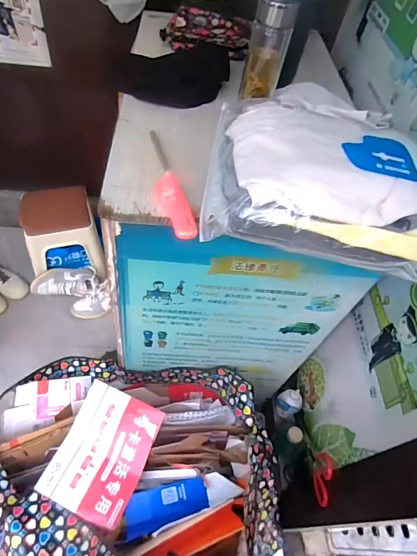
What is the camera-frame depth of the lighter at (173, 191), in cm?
56.5
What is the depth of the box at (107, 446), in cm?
86.2
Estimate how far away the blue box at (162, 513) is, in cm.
82.0
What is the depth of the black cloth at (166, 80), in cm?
72.5
